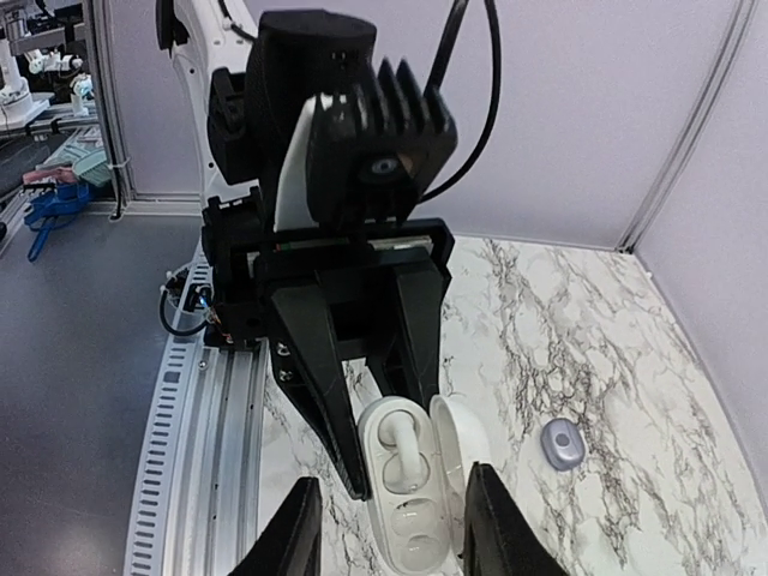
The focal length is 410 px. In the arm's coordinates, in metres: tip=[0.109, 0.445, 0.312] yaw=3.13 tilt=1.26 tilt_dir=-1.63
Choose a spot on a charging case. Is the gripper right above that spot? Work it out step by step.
Charging case: pixel (417, 516)
Going straight down, the gripper lands: below the picture
Error right in the picture ≈ 0.018 m
Error up in the picture ≈ 0.001 m
Picture right, in the arm's axes = (cos(yaw), sin(yaw)) = (cos(3.13), sin(3.13)) = (-1.000, 0.012)
Picture up, in the arm's axes = (-sin(yaw), cos(yaw)) = (-0.012, -1.000)
Move = error right · picture right + error up · picture up = 0.018 · (-1.000, 0.012) + 0.001 · (-0.012, -1.000) = (-0.018, -0.001) m
Target = tip + move = (0.109, 0.445) + (-0.018, -0.001) = (0.091, 0.444) m
Length of the move = √((-0.018)² + (-0.001)²) = 0.018 m
Lined up (within 0.02 m)? 0.018 < 0.02, so yes
